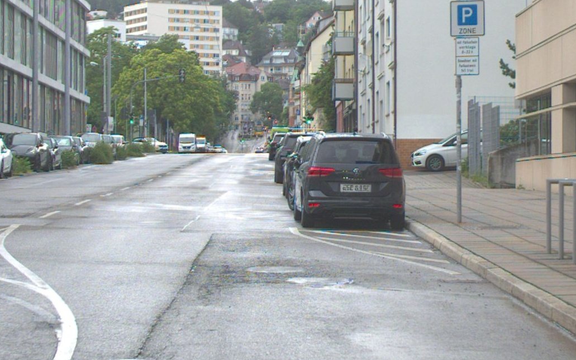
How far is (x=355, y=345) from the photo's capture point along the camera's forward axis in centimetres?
1407

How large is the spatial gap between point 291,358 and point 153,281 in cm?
662

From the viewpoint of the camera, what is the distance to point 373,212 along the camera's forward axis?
106 ft

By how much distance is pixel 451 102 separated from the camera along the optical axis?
76.6 metres

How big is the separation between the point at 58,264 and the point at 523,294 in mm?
5798

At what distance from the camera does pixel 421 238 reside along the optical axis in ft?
94.9

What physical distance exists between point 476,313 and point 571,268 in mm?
4046

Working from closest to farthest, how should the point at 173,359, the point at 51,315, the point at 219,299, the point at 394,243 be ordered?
the point at 173,359 → the point at 51,315 → the point at 219,299 → the point at 394,243

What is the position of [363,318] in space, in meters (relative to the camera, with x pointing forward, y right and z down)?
(16.11, 0.63, 1.16)

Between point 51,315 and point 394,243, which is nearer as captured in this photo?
point 51,315

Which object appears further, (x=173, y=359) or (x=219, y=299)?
(x=219, y=299)

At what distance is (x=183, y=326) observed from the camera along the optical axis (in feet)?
49.7

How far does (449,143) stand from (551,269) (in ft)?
178

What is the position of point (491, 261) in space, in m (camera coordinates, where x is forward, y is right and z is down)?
(22.34, 2.37, 0.94)

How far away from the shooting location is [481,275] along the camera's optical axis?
71.1 ft

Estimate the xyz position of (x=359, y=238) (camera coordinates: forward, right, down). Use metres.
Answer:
(28.55, 1.07, 0.87)

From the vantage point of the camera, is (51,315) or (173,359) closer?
(173,359)

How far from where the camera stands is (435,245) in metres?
27.4

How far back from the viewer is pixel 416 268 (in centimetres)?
2238

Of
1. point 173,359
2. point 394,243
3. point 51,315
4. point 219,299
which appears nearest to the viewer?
point 173,359

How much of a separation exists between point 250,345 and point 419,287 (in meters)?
5.89

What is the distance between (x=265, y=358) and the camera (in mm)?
13185

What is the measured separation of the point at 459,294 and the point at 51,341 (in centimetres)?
594
